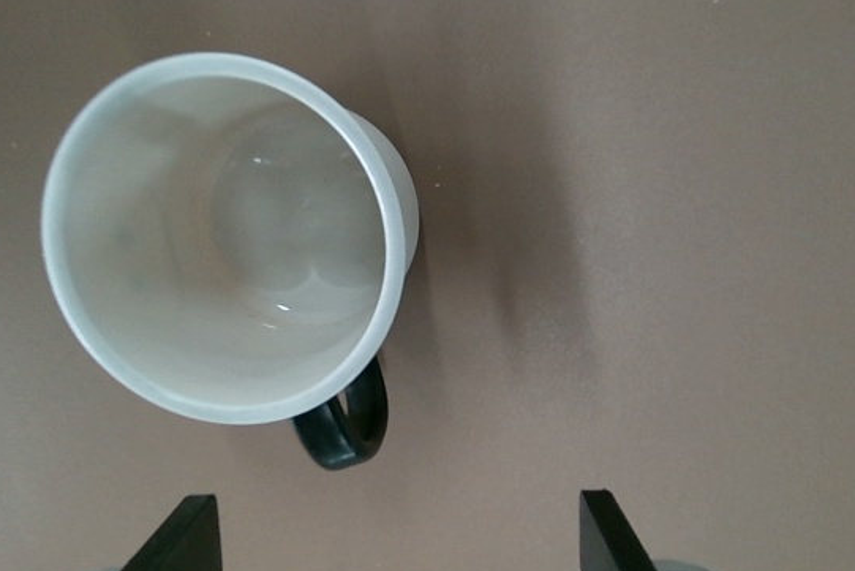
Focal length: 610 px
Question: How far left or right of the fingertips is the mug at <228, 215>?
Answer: 73 millimetres to the left

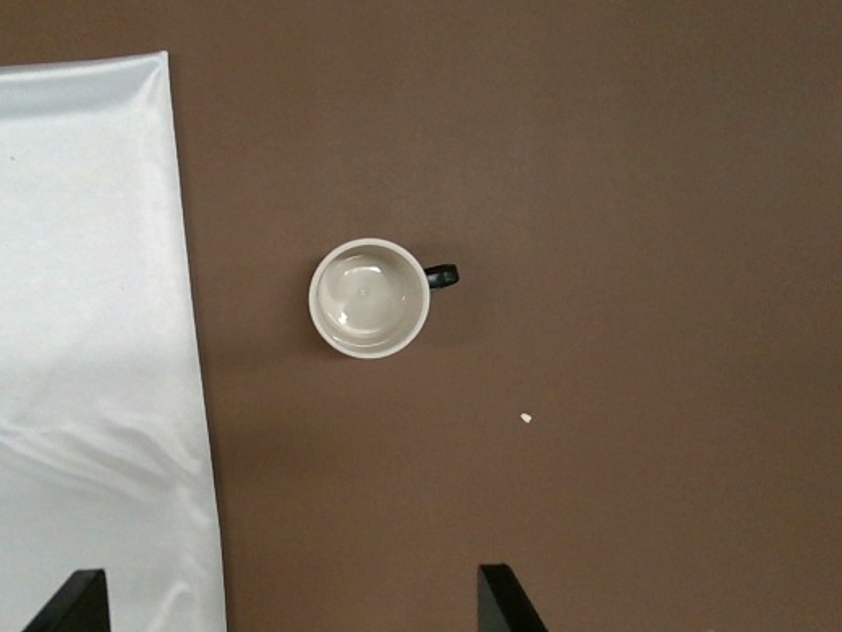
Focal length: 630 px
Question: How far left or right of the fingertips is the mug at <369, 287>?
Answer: 46 millimetres to the right

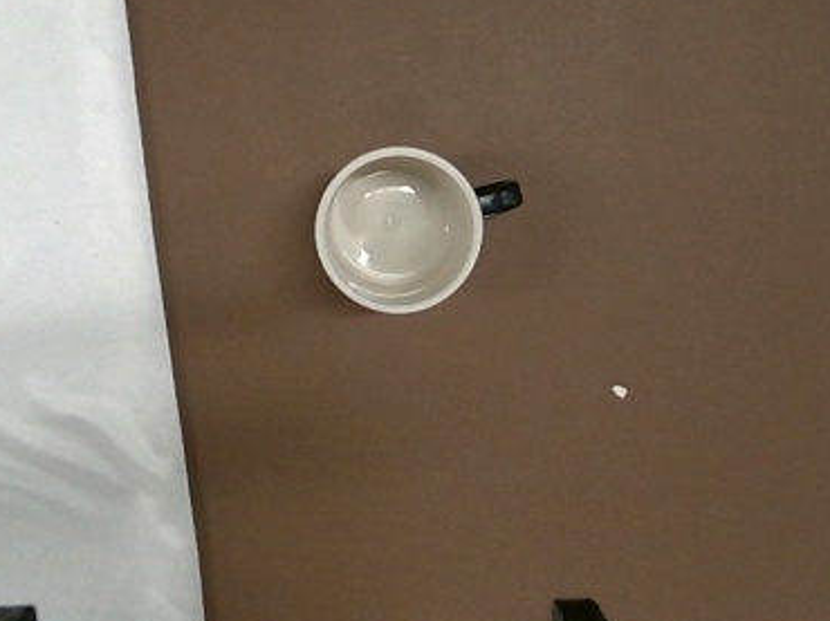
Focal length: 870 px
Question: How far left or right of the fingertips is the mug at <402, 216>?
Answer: 46 millimetres to the right

